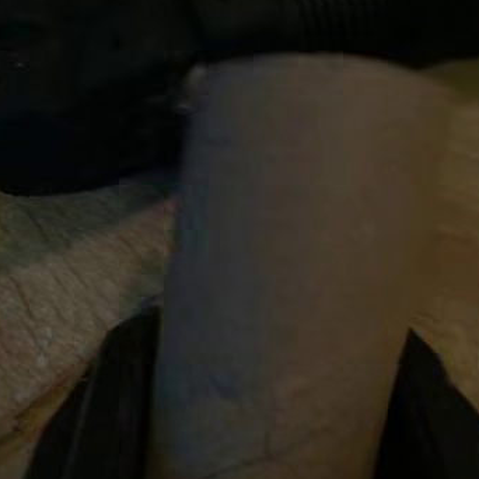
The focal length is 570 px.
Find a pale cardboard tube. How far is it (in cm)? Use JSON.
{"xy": [310, 178], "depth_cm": 7.0}
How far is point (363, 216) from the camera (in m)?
0.072
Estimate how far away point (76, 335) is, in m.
0.125
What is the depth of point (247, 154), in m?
0.071
